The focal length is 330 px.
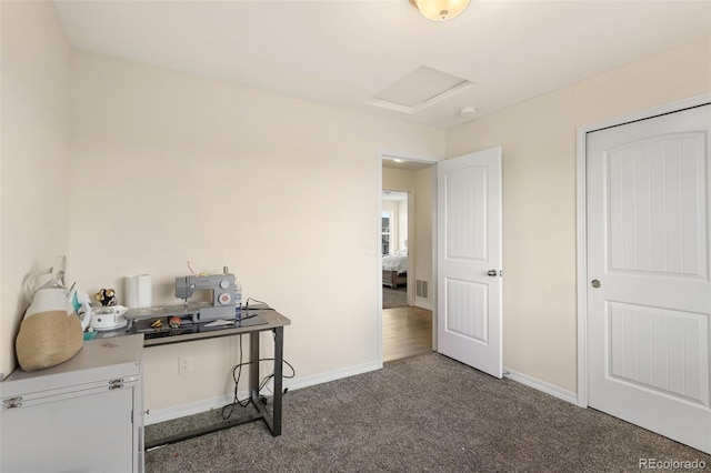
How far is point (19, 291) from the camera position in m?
1.36

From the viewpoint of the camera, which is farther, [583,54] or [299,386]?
[299,386]

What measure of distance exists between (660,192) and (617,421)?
62.4 inches

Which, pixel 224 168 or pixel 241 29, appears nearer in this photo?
pixel 241 29

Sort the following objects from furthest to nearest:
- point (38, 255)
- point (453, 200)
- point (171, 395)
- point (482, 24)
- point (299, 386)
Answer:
point (453, 200), point (299, 386), point (171, 395), point (482, 24), point (38, 255)

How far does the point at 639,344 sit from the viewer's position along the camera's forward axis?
2.26m

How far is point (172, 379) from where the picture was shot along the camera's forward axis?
92.7 inches

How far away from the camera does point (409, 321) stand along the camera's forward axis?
197 inches

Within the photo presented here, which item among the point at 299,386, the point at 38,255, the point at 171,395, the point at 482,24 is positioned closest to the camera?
the point at 38,255

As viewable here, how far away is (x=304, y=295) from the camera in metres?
2.88

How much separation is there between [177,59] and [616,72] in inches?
120

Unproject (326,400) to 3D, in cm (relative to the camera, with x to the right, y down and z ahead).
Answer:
(-23, 129, 262)

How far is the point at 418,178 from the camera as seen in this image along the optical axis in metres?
6.06

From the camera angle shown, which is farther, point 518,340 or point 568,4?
point 518,340

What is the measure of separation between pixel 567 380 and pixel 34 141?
144 inches

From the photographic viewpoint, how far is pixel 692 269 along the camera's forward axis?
2.04 meters

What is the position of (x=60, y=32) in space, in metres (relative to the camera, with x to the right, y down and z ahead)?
(-1.65, -1.14, 1.87)

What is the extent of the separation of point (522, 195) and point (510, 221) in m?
0.25

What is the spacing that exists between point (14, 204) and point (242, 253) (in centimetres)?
141

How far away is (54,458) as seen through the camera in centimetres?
123

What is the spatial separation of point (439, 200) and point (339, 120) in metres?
1.36

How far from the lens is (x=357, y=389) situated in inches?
111

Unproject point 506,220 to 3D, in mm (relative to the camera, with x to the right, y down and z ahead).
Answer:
(1398, -150, 3098)
